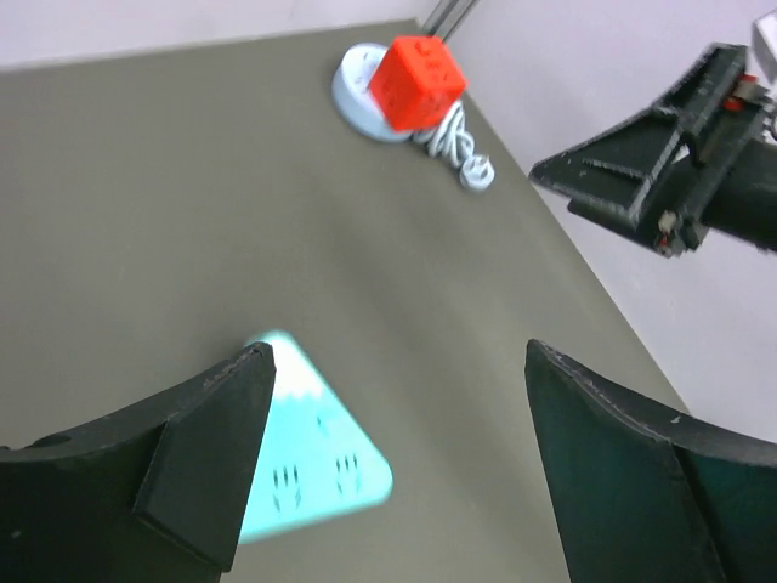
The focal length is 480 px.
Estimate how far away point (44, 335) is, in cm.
27.7
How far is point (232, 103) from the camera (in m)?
0.409
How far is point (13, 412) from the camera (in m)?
0.257
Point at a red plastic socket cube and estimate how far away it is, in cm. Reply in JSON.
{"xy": [417, 84], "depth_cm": 41.9}
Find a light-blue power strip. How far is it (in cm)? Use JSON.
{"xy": [322, 470], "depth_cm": 29.8}
